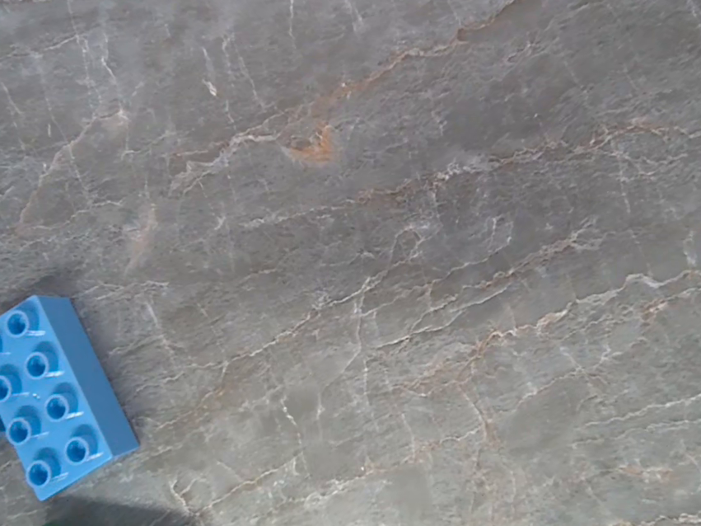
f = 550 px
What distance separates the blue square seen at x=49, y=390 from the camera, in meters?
about 0.203 meters
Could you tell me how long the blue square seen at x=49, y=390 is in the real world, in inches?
about 2.5 inches
